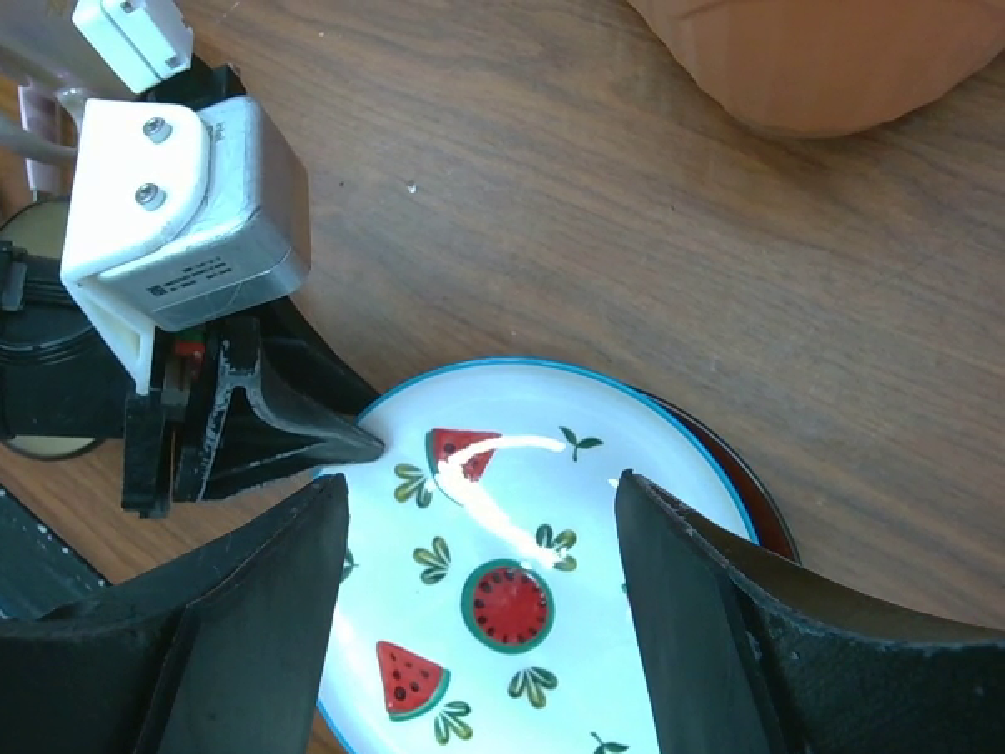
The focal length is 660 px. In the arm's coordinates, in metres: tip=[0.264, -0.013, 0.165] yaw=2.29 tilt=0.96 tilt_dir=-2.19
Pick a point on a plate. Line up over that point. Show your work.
Plate: pixel (481, 674)
Going straight down, the gripper lands at: (582, 466)
Gap right in the image ≈ -0.046 m
Gap up in the image ≈ -0.093 m
Image right, in the arm's axes = (cos(yaw), sin(yaw)) = (cos(2.29), sin(2.29)) = (-0.659, 0.752)
Image up, in the arm's axes = (-sin(yaw), cos(yaw)) = (-0.752, -0.659)
Move = gap right * image right + gap up * image up = -0.046 * (-0.659, 0.752) + (-0.093) * (-0.752, -0.659) = (0.100, 0.027) m
New position = tip + move = (0.264, -0.013) + (0.100, 0.027) = (0.364, 0.014) m
Distance to move = sqrt(0.100^2 + 0.027^2) = 0.104 m
Lined up to begin with (within 0.02 m)? 0.104 >= 0.02, so no
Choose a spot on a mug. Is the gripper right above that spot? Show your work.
Mug: pixel (27, 40)
Going straight down, the gripper lands at: (582, 466)
Gap right in the image ≈ -0.262 m
Gap up in the image ≈ 0.208 m
Image right, in the arm's axes = (cos(yaw), sin(yaw)) = (cos(2.29), sin(2.29)) = (-0.659, 0.752)
Image up, in the arm's axes = (-sin(yaw), cos(yaw)) = (-0.752, -0.659)
Move = gap right * image right + gap up * image up = -0.262 * (-0.659, 0.752) + 0.208 * (-0.752, -0.659) = (0.016, -0.334) m
New position = tip + move = (0.264, -0.013) + (0.016, -0.334) = (0.280, -0.347) m
Distance to move = sqrt(0.016^2 + (-0.334)^2) = 0.334 m
Lined up (within 0.02 m)? 0.334 >= 0.02, so no
